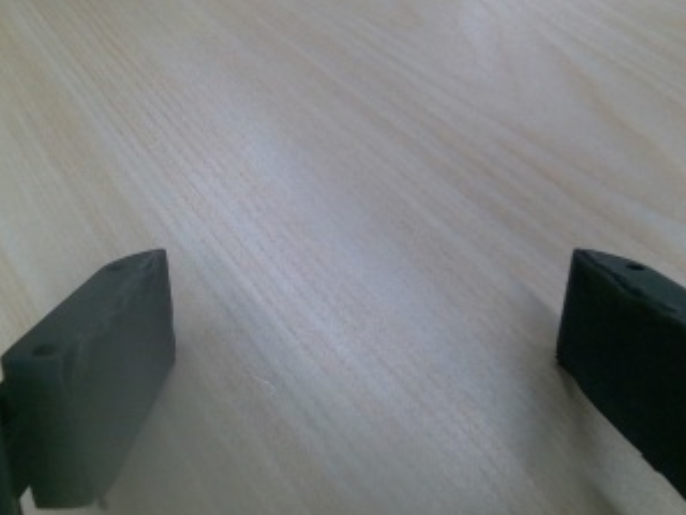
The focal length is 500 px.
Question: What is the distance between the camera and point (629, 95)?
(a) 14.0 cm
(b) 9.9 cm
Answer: (a)

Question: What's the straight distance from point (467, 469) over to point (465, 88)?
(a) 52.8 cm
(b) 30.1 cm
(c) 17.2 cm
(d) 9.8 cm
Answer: (d)

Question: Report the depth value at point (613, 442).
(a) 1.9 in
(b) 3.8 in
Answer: (b)

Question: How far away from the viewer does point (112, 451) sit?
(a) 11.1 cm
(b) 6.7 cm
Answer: (b)

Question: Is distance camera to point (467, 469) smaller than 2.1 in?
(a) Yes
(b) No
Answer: (b)

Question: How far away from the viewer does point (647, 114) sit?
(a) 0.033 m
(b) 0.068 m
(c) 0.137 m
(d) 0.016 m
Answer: (c)

